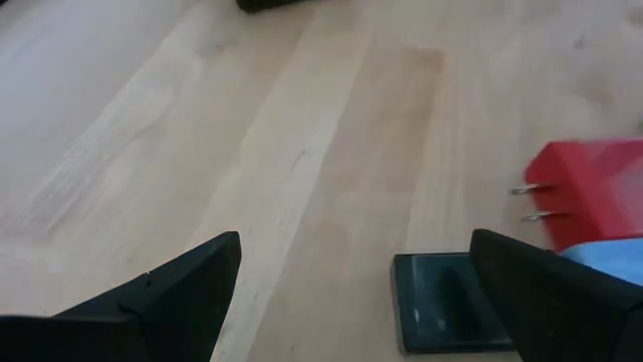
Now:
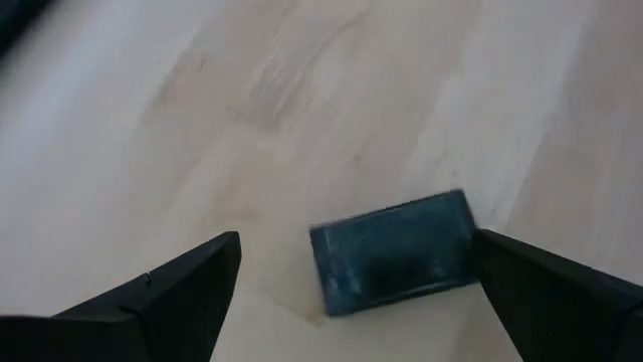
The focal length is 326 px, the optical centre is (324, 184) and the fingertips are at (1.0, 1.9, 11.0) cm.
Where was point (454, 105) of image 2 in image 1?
[232, 192]
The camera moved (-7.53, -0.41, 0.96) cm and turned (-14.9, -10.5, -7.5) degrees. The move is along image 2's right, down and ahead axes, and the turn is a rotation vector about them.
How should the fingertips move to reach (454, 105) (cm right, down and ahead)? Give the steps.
Same point in image 1: (232, 192)
Lens distortion: small
Without the rotation = (232, 192) rotated by (14.9, 10.5, 7.5) degrees = (298, 99)
Disparity in x = 298 − 454 = -156 px
Pixels from centre = 298 − 324 = -26 px
Depth = (focal length × move right − pixels from centre × move ahead) / disparity = (326 × (-7.53) − (-26) × 0.96) / (-156) = (-2454.78 − (-24.96)) / (-156) = -2429.82 / (-156) = 15.6 cm
Right of the camera = (x − centre x) × depth / focal length = (454 − 324) × 15.6 / 326 = 6.2 cm
Down from the camera = (y − centre y) × depth / focal length = (105 − 184) × 15.6 / 326 = -3.8 cm
Offset = (right, down, depth) − fingertips = (6.2, -3.8, 15.6) − (1.0, 1.9, 11.0) = (5.2, -5.7, 4.6) cm
Is that point where the fingertips would close? no
